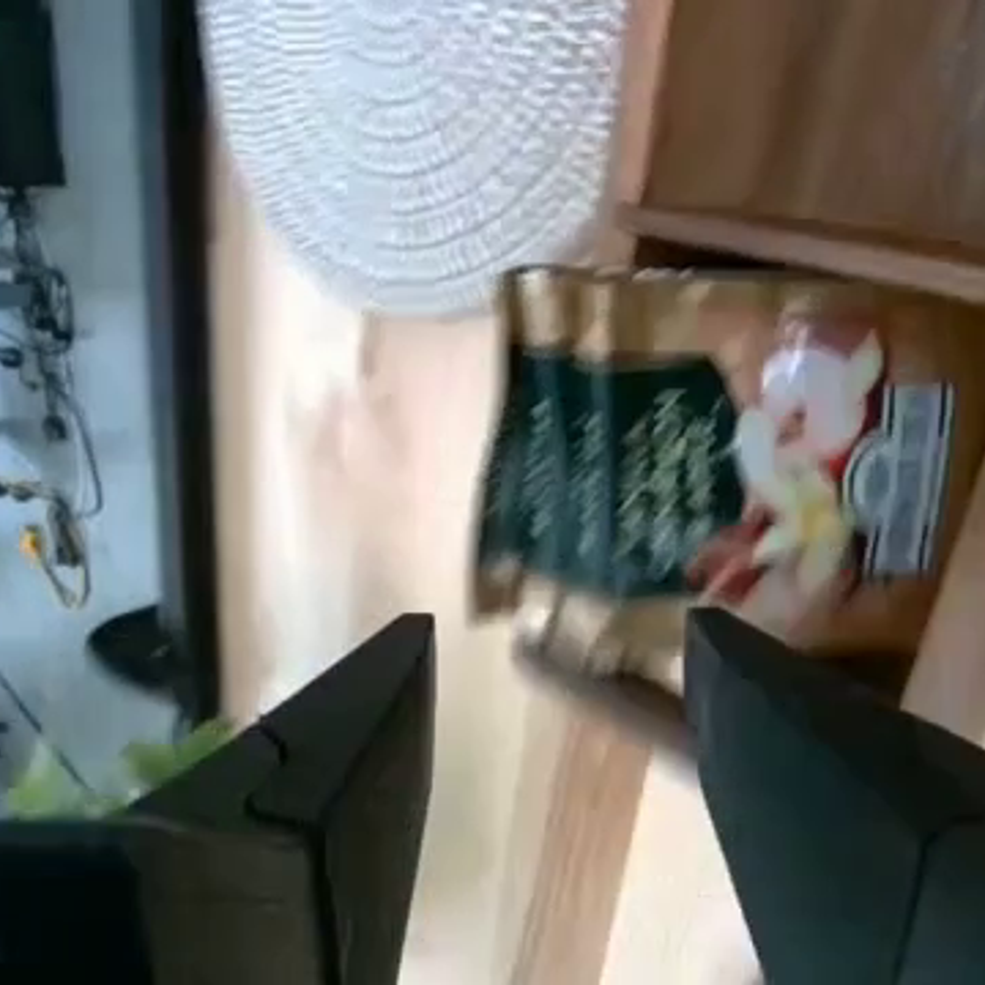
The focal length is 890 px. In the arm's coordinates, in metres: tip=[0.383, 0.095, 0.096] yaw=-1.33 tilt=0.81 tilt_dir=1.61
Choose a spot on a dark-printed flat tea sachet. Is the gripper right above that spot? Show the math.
Dark-printed flat tea sachet: pixel (715, 480)
Where the gripper would land: (789, 564)
Gap right in the picture ≈ -0.009 m
Gap up in the picture ≈ 0.015 m
Picture right, in the arm's axes = (cos(yaw), sin(yaw)) = (cos(-1.33), sin(-1.33)) = (0.238, -0.971)
Picture up, in the arm's axes = (-sin(yaw), cos(yaw)) = (0.971, 0.238)
Move = gap right × picture right + gap up × picture up = -0.009 × (0.238, -0.971) + 0.015 × (0.971, 0.238) = (0.012, 0.012) m
New position = tip + move = (0.383, 0.095) + (0.012, 0.012) = (0.395, 0.107) m
Distance to move = √(0.012² + 0.012²) = 0.017 m
Lined up (within 0.02 m)? 0.017 < 0.02, so yes
